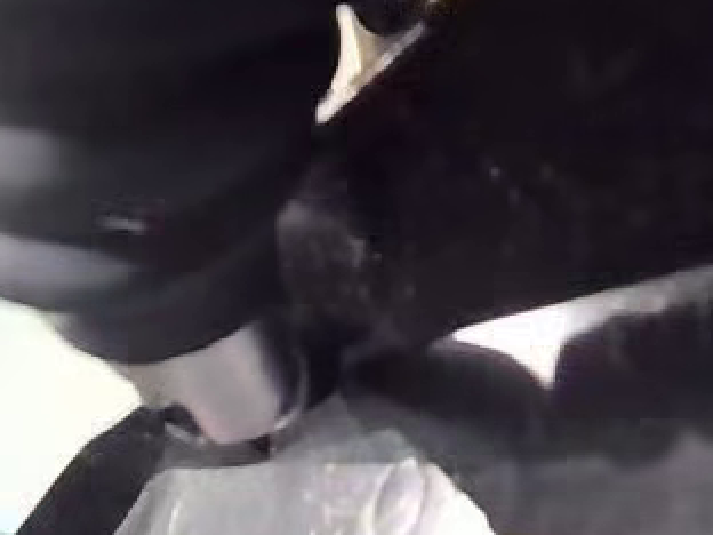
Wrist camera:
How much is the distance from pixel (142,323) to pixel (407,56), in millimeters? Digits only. 62
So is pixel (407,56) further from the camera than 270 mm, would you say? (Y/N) N
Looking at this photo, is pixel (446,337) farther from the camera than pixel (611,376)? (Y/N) Y
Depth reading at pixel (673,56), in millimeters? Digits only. 96
